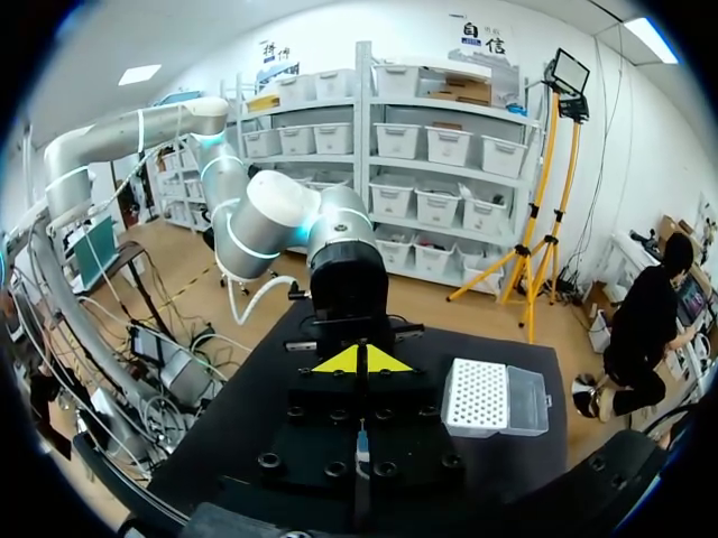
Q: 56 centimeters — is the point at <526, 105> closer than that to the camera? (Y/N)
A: N.
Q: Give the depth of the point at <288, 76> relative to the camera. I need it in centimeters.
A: The depth is 132.4 centimeters.
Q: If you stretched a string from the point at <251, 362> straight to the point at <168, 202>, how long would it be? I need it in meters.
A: Roughly 4.022 meters in a straight line.
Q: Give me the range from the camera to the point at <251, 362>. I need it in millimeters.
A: Maybe 423 millimeters.
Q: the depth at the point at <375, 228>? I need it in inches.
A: 75.3 inches from the camera.
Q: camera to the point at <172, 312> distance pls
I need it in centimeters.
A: About 147.9 centimeters.
